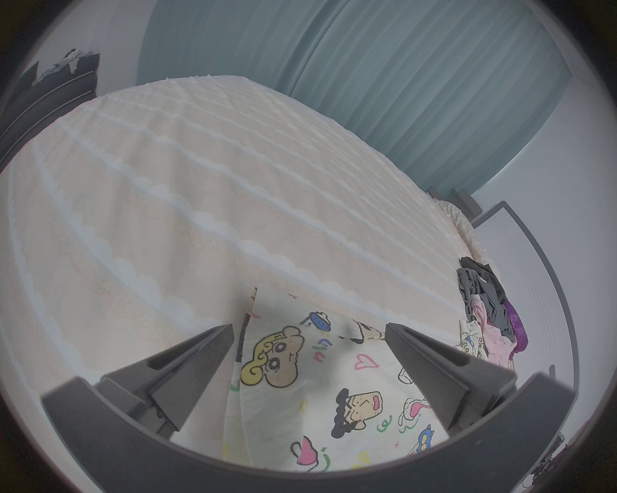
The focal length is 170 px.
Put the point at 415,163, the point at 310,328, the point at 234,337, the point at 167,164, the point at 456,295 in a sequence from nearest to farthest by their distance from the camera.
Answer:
1. the point at 234,337
2. the point at 310,328
3. the point at 167,164
4. the point at 456,295
5. the point at 415,163

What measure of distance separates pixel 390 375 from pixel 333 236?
0.553 feet

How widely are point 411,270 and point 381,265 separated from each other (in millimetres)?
87

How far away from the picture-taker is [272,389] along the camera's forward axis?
88 mm

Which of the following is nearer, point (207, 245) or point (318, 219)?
point (207, 245)

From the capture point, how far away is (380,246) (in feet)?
0.827

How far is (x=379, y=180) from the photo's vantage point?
1.540 ft

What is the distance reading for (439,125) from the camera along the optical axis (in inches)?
32.23

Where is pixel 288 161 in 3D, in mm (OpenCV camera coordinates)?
(-33, -143, 262)

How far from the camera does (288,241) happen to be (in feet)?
0.556

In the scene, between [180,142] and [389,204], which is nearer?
[180,142]

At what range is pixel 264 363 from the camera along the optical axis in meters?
0.095

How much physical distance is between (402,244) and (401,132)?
1.135 meters

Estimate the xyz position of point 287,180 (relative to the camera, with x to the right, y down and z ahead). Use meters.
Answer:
(-0.029, -0.094, 0.228)

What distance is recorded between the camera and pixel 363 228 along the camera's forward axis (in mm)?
256

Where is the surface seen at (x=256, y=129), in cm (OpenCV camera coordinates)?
(-10.2, -23.6, 28.6)

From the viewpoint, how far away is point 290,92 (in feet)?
2.847

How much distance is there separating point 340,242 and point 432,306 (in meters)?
0.209

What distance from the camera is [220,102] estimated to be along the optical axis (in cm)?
30.2

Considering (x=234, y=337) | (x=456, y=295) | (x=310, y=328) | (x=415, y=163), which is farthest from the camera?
(x=415, y=163)

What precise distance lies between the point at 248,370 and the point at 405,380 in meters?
0.153

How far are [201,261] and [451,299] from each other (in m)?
0.460

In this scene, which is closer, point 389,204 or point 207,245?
point 207,245
